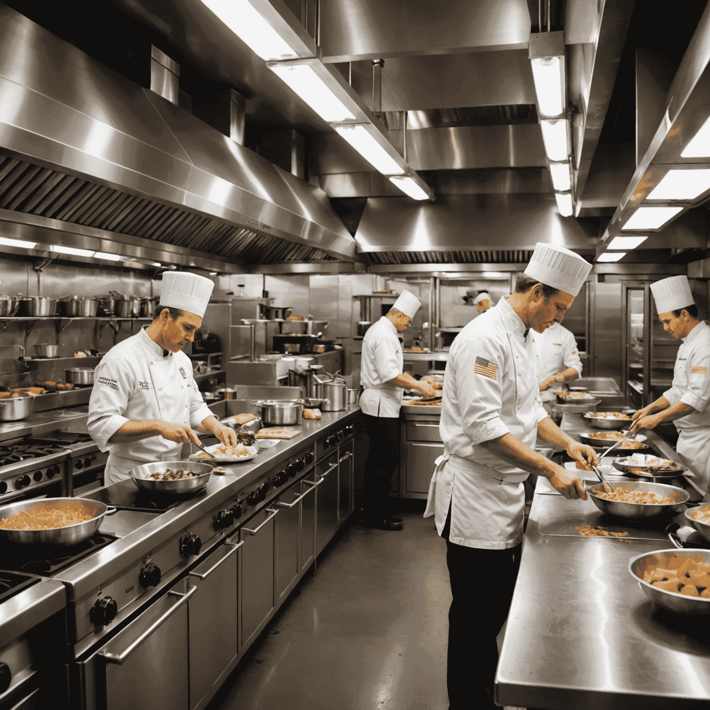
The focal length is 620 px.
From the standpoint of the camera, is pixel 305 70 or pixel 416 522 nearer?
pixel 305 70

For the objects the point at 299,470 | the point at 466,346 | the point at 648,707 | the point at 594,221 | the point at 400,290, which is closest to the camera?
the point at 648,707

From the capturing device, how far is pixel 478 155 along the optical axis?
18.5 ft

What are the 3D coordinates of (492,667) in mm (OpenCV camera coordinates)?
(532, 1205, 2391)

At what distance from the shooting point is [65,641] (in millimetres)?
1663

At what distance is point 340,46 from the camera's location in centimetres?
273

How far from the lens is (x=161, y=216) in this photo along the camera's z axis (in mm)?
4844

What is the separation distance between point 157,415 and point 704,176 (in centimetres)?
242

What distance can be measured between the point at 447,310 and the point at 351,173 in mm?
2662

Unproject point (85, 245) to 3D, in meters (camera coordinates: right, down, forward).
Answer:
(-2.00, -0.82, 4.61)

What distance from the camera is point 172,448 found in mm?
2895

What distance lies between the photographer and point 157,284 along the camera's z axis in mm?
6262

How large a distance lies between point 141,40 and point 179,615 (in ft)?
11.2

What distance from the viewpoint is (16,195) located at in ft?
11.5

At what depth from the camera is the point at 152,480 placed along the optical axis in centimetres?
233

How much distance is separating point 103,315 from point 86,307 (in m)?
0.32

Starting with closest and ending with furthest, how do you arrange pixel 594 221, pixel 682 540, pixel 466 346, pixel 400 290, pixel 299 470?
pixel 682 540 < pixel 466 346 < pixel 299 470 < pixel 594 221 < pixel 400 290

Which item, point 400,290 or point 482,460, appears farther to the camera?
point 400,290

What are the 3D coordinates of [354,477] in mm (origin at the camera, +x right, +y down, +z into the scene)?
(-2, 1102, 5566)

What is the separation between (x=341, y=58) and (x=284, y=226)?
2.21 m

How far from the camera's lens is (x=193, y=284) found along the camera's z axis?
2.87 m

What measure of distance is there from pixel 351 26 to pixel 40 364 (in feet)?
11.9
